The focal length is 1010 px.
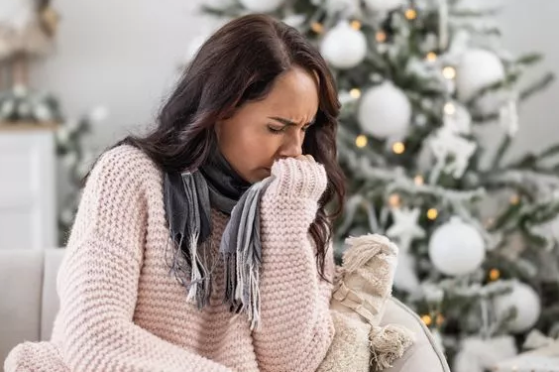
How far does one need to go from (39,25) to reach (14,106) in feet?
1.25

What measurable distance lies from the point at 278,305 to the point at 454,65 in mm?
1661

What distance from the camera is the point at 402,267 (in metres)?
3.14

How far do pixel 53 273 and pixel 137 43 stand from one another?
2243mm

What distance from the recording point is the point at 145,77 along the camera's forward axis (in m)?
4.22

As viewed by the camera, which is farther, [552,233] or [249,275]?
[552,233]

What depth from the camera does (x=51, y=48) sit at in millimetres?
4128

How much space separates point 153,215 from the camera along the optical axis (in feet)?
5.74

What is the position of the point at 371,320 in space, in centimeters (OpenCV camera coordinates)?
(17, 25, 188)

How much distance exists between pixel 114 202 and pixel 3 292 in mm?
471

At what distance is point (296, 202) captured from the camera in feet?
5.84

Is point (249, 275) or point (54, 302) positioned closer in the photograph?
point (249, 275)

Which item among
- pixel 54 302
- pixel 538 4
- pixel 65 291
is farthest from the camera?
pixel 538 4

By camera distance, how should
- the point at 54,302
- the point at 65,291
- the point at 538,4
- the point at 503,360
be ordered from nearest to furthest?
the point at 65,291
the point at 54,302
the point at 503,360
the point at 538,4

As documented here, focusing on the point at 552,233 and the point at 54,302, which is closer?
the point at 54,302

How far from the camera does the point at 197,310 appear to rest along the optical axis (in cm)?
177

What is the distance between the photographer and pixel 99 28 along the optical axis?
13.8ft

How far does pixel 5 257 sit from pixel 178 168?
51 cm

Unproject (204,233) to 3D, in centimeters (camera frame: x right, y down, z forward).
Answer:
(-13, 8, 180)

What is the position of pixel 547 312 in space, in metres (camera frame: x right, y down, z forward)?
(0.90, 0.43, 3.38)

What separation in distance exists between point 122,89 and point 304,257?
2.61 metres

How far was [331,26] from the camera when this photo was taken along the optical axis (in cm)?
326

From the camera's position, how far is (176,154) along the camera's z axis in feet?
5.98
